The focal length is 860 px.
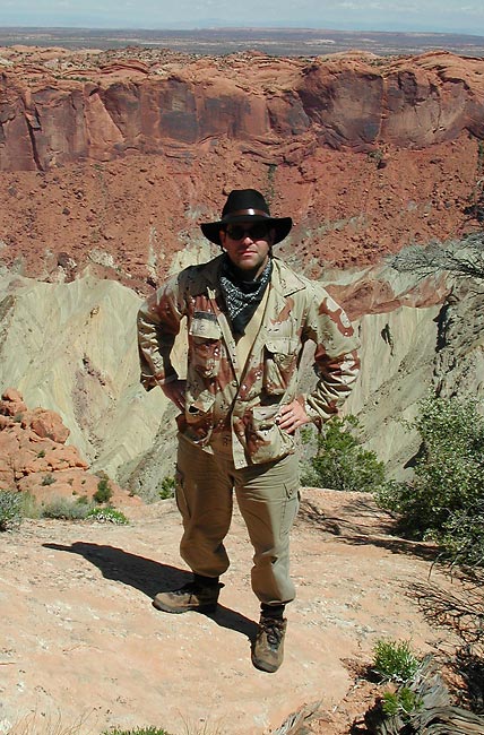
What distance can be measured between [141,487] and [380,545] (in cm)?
1741

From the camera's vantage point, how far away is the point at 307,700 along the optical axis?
4379mm

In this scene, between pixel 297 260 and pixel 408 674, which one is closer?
pixel 408 674

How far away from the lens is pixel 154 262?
1545 inches

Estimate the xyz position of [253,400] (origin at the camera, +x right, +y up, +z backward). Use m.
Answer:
(0.06, -0.16, -4.10)

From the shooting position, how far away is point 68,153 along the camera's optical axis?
40250 millimetres

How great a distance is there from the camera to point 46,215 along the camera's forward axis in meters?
39.1

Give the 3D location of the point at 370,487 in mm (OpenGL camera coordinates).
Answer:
(1974, -1853, -13250)

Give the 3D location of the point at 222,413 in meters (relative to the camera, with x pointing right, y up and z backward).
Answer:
(-0.10, -0.22, -4.14)

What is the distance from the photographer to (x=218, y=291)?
4.12m

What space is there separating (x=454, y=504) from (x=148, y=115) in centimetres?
3574

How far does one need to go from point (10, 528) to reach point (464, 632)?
3359 mm

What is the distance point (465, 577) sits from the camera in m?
6.52

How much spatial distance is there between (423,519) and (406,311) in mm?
24014

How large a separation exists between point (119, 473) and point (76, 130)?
19.4 m

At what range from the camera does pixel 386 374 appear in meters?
30.6

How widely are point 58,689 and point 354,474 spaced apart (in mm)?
9578

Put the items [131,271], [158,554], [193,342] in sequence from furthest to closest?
[131,271] → [158,554] → [193,342]

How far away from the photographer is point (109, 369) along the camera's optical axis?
33594mm

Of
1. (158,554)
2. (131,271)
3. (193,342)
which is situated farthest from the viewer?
(131,271)

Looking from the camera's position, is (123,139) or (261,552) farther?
(123,139)

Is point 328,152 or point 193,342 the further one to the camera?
point 328,152

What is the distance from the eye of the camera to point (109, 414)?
32188mm
